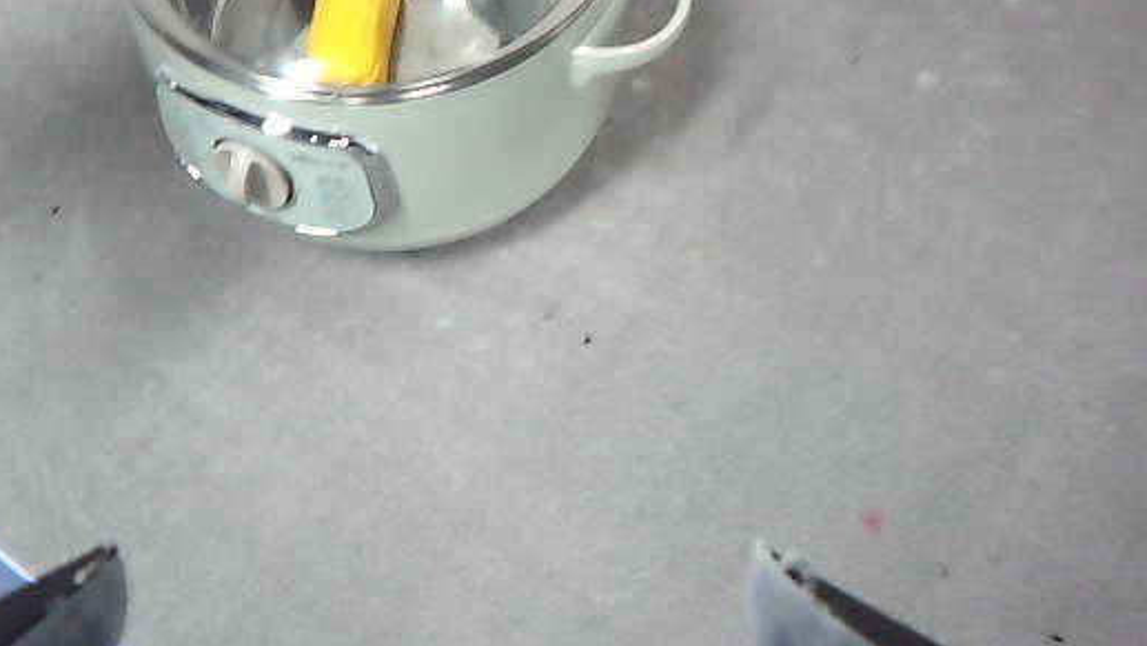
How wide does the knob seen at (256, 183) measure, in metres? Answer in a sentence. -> I'd put it at 0.037 m.
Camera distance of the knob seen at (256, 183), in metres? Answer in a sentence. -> I'd say 0.458 m.
